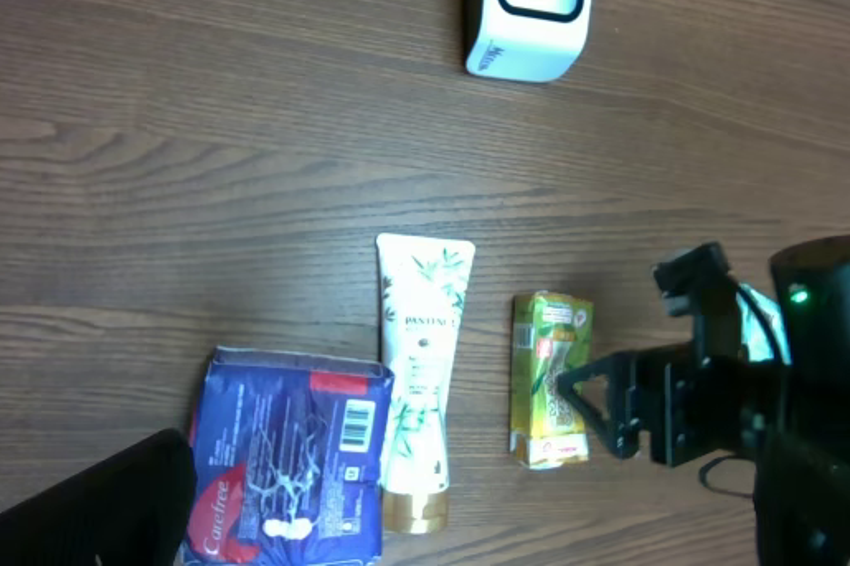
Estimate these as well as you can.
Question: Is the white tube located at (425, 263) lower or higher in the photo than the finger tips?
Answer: Higher

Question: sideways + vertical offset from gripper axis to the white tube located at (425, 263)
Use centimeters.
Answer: 3.2 centimeters left and 10.4 centimeters down

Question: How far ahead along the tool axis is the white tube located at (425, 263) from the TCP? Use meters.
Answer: 0.302 meters

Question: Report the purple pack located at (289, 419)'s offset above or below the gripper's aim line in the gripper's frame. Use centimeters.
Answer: 15.8 centimeters down

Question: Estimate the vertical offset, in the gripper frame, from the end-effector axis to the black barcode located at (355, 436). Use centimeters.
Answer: 17.8 centimeters down

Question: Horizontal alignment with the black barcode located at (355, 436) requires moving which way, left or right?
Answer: Left

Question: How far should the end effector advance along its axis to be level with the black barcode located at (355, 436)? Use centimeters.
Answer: 19.5 centimeters

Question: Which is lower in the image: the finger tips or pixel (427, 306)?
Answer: The finger tips

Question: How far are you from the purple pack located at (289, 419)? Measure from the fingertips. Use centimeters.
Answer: 26.9 centimeters

